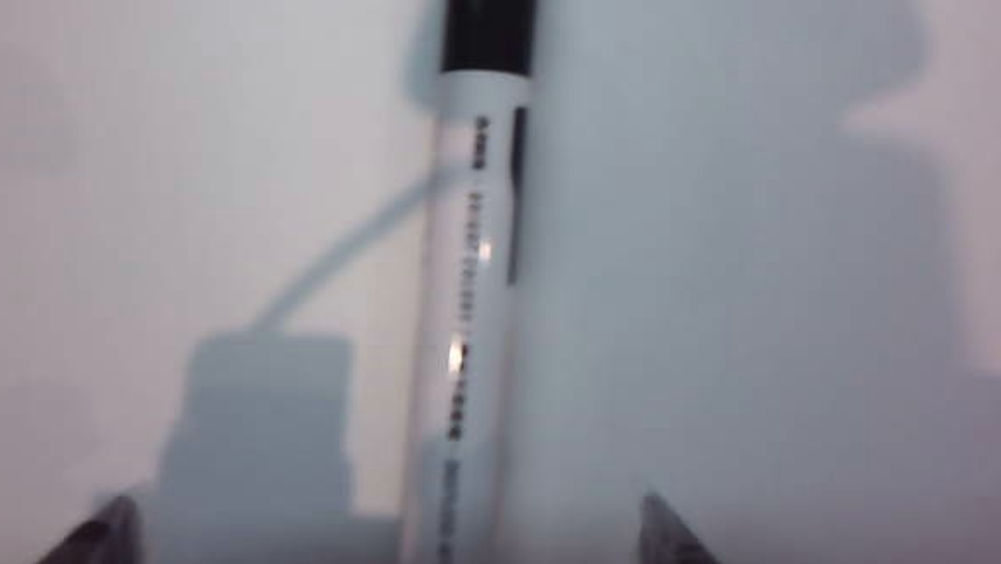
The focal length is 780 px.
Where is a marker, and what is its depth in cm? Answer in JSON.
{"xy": [462, 352], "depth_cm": 12.0}
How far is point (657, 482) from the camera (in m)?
0.132
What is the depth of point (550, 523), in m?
0.135
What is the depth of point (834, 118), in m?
0.132
